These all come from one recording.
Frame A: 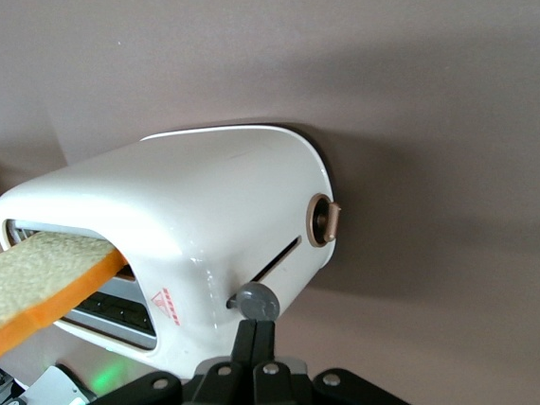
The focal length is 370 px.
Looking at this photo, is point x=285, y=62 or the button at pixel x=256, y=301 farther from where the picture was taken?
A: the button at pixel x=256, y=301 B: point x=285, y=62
B

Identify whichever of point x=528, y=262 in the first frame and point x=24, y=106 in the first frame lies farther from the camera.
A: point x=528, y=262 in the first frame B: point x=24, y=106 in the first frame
B

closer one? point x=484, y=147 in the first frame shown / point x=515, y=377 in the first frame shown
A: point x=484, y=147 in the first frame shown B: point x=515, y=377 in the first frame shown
A

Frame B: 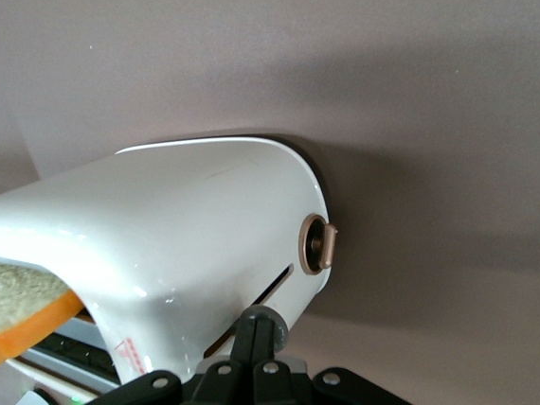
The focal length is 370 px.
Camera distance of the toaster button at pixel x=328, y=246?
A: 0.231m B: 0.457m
A

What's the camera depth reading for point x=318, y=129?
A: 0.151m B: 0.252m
B

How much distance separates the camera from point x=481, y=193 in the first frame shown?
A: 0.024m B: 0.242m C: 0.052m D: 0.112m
B

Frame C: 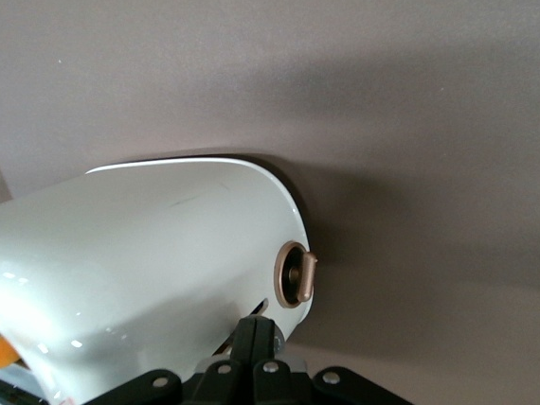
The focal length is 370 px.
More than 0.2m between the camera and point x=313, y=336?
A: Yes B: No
A

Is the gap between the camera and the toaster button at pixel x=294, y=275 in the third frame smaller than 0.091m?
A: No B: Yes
A

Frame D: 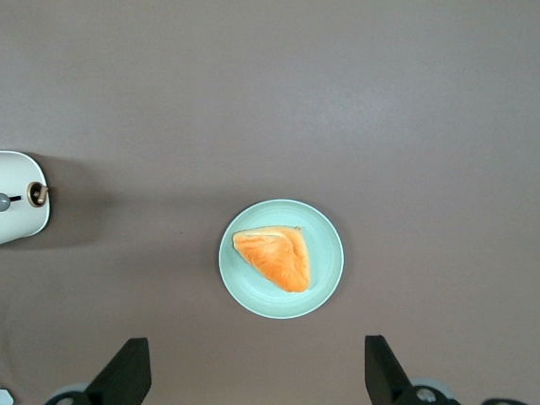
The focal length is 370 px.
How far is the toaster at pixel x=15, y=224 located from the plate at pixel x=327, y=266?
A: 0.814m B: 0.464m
B

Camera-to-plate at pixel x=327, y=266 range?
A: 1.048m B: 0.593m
B

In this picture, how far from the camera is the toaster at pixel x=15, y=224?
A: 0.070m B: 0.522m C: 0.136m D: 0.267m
B

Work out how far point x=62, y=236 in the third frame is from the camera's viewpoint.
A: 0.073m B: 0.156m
B

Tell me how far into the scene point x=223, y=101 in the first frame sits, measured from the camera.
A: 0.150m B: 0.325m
B

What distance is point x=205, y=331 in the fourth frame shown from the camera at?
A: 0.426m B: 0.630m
B

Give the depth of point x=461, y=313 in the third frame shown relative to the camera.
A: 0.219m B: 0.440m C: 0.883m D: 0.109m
A

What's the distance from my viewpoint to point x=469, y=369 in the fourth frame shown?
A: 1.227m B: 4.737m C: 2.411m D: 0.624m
D

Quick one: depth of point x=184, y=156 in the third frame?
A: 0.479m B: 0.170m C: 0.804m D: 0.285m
D

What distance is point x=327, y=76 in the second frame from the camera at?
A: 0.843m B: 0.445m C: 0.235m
C

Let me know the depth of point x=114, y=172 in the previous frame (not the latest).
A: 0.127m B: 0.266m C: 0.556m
B

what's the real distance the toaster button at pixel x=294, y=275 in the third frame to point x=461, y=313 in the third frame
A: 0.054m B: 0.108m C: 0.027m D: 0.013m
B

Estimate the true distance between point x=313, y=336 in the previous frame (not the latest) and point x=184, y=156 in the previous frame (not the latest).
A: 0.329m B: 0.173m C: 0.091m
B

